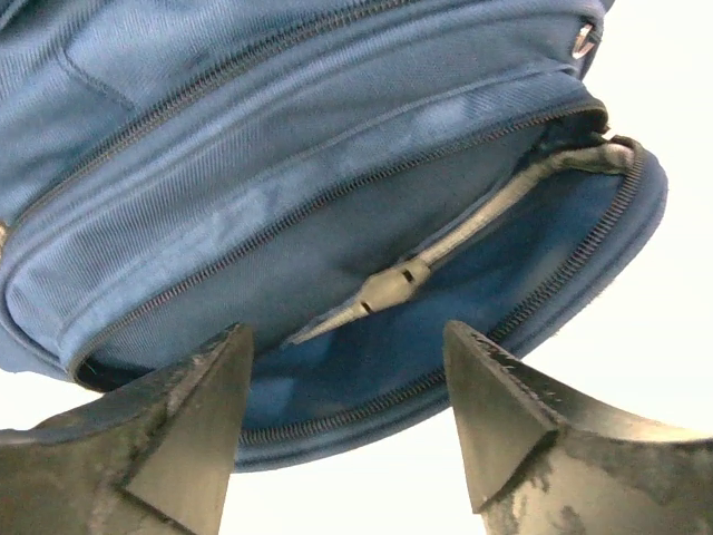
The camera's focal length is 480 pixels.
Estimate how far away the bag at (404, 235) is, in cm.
15.9
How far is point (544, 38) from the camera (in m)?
0.146
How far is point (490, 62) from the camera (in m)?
0.142
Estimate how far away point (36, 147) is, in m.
0.144
